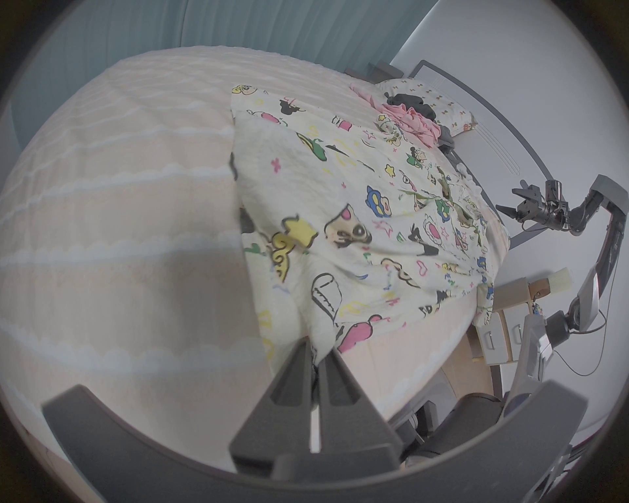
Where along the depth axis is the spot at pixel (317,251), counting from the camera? Somewhere near 10.5 cm.
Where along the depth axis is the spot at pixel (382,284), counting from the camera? Somewhere near 12.9 cm.
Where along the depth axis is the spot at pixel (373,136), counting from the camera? Somewhere near 26.4 cm.
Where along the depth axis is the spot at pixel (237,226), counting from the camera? Somewhere near 12.1 cm.
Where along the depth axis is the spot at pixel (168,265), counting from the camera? Somewhere near 9.2 cm.
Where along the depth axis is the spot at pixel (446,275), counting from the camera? Somewhere near 19.2 cm.
